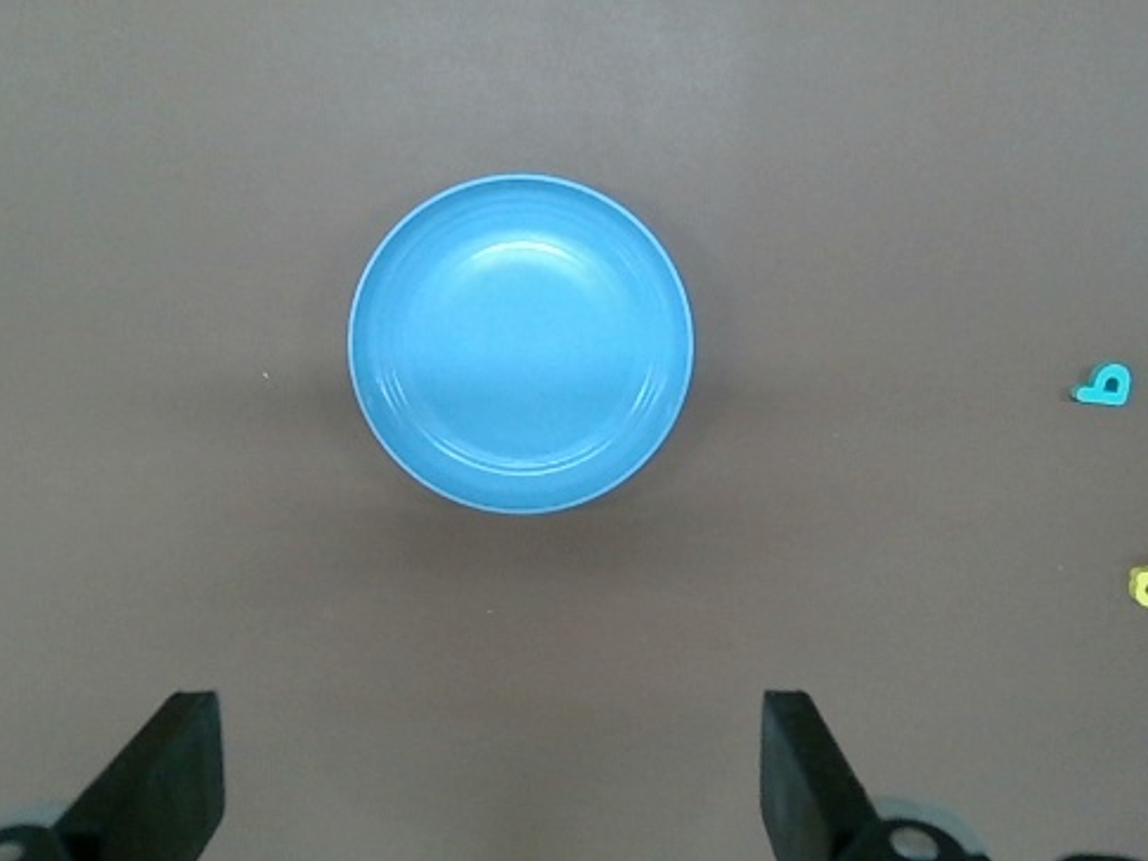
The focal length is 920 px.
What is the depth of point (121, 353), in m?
0.548
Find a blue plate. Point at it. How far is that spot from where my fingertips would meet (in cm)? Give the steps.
Where the fingertips would meet: at (494, 711), depth ≈ 16.4 cm
Blue plate: at (521, 318), depth ≈ 54.3 cm
Forward = object depth − fingertip depth = 54.3 − 16.4 = 37.9 cm
Right of the fingertips ≈ -0.7 cm
Down from the fingertips ≈ -9.0 cm
Distance = √(forward² + right² + down²) = √(37.9² + (-0.7)² + (-9.0)²) = 39.0 cm
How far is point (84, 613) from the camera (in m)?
0.578
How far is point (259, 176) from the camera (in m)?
0.530
